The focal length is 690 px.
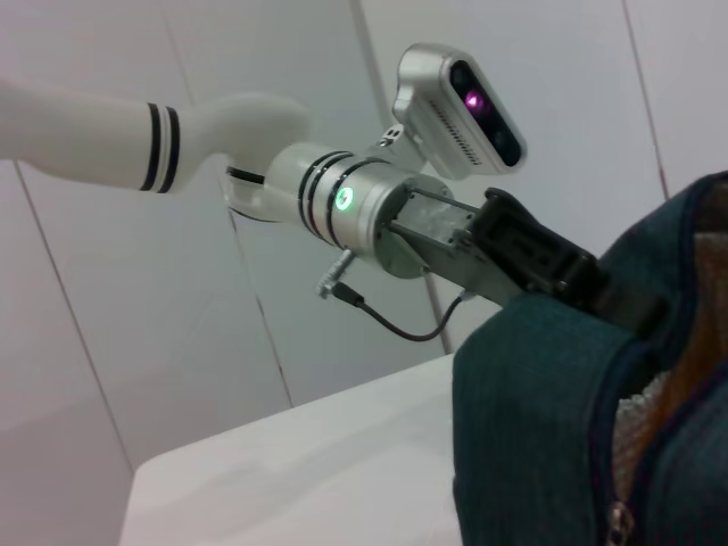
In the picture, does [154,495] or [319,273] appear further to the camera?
[319,273]

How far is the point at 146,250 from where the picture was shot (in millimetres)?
1499

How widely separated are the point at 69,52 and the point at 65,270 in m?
0.448

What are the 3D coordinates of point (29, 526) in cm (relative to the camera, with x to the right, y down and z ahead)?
(-76.6, 56.0, 155.2)

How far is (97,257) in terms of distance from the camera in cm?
149.0

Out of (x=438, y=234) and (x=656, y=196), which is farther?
(x=656, y=196)

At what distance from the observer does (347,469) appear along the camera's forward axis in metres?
0.572

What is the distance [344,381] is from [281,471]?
1008mm

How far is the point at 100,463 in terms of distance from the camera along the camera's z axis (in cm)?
155.9

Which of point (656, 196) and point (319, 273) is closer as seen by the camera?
point (656, 196)

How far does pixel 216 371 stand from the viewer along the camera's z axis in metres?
1.565

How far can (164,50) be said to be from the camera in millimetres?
1418

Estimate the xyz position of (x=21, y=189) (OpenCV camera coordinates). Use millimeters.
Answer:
(-730, -180, 1447)

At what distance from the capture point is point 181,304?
152.9 cm

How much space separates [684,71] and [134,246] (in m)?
1.187

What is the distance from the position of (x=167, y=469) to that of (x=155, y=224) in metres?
0.911

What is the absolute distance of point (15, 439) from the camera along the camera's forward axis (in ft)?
4.980
